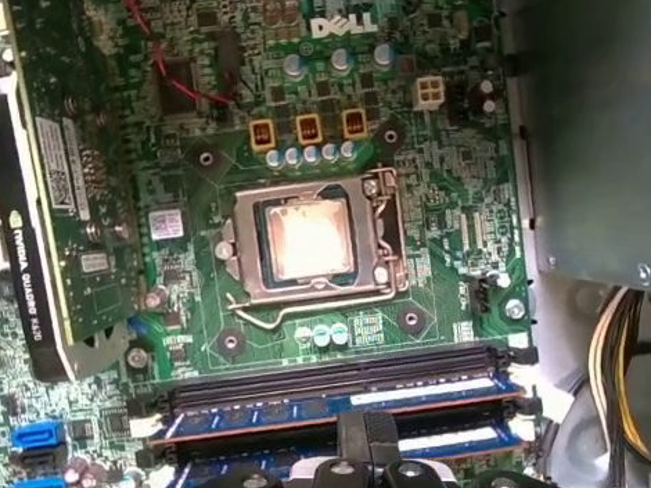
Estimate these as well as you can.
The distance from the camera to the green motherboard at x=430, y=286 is 8.9 inches.
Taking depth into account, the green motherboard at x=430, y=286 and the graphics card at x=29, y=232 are 5.8 inches apart.
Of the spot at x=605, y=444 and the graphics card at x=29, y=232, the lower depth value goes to the graphics card at x=29, y=232.
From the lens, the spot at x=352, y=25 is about 8.8 inches away.
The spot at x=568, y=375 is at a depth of 9.4 inches.
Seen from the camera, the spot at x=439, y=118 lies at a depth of 8.9 inches.
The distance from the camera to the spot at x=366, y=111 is 8.8 inches.
